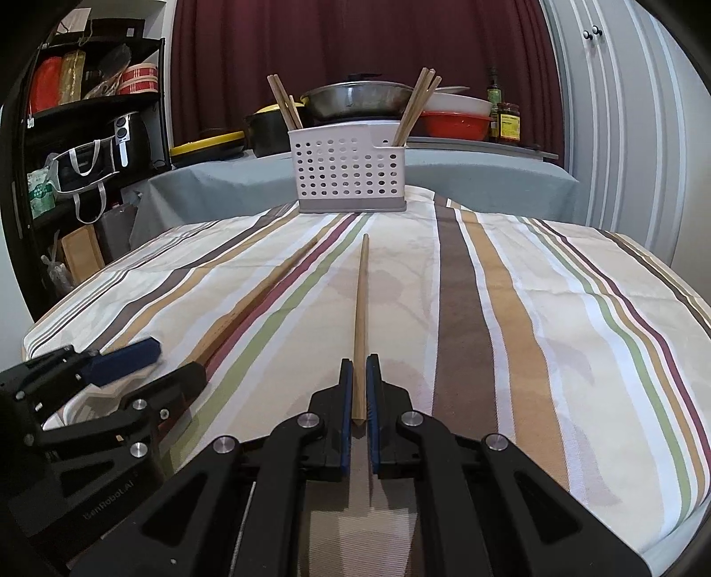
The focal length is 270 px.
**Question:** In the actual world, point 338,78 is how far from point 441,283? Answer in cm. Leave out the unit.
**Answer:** 112.9

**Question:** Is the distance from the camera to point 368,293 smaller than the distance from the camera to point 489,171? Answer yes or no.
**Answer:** yes

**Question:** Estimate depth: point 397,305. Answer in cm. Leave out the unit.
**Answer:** 18.3

